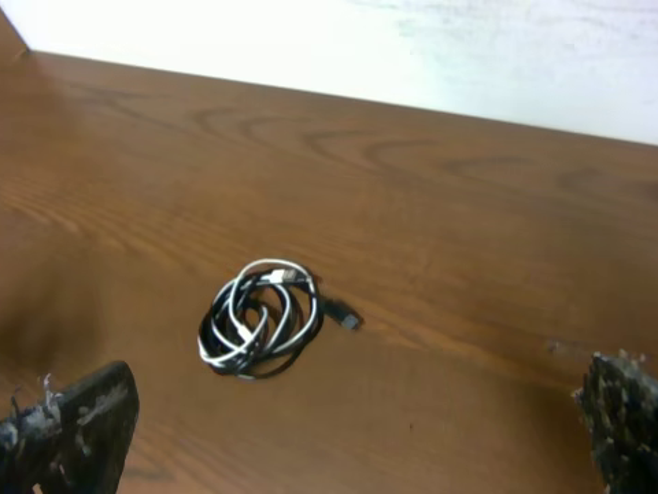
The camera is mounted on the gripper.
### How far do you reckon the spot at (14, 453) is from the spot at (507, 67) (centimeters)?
58.9

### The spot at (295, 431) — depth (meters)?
0.388

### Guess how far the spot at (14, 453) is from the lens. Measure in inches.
2.5

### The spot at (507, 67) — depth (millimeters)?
530

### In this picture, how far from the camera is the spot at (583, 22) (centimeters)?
45.7

